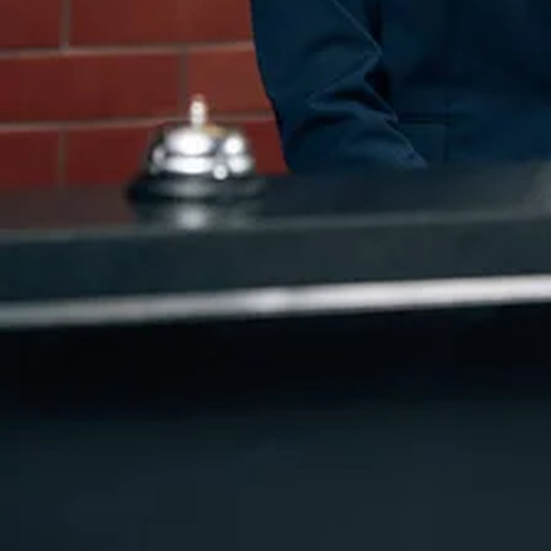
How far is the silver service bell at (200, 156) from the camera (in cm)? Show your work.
Opposite edges: (127, 187), (255, 187)
Physical size ~ 8.1 cm
Apparent size = 255 - 127 = 128 px
Focal length ~ 3460 px
Distance from the camera = focal length * physical size / apparent size = 3460 * 8.1 / 128 = 219.0 cm
